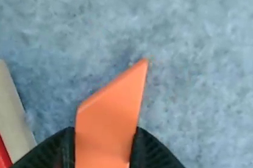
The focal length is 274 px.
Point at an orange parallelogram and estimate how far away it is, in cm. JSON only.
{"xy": [110, 123], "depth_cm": 11.2}
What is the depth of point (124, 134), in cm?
11.4
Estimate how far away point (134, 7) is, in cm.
10.4
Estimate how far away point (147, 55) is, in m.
0.110
